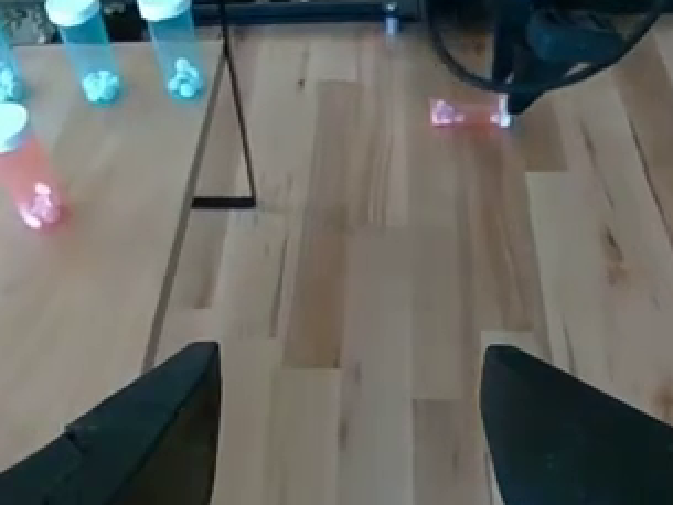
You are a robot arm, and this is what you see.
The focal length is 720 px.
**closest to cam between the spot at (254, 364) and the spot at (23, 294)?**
That would be the spot at (23, 294).

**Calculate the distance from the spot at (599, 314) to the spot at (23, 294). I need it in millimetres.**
Around 347mm.

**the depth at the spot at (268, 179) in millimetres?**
Roughly 561mm from the viewpoint.

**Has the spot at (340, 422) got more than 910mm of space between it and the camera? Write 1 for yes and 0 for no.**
0

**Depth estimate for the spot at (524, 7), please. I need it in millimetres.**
Its depth is about 486mm.

